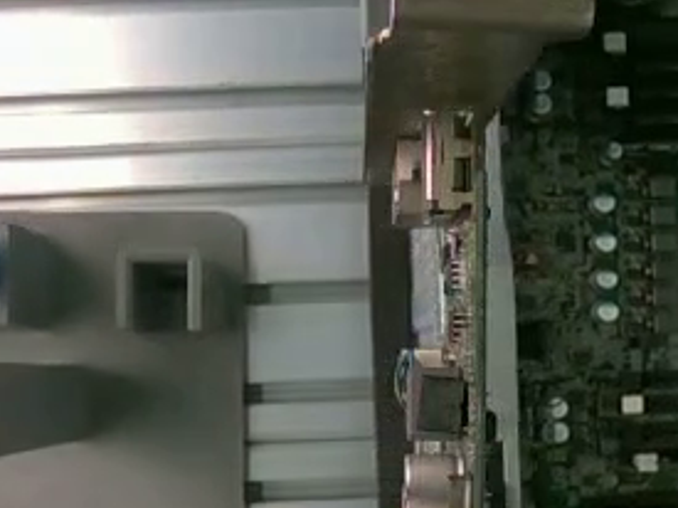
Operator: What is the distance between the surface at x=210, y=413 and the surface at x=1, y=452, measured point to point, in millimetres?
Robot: It's about 111 mm.
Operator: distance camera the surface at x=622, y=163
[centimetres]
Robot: Depth: 37.8 cm.
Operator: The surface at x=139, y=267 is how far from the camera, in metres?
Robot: Maybe 0.359 m.
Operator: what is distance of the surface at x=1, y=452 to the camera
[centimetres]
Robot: Roughly 28.7 cm from the viewpoint.
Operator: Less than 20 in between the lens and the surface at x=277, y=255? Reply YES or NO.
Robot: YES
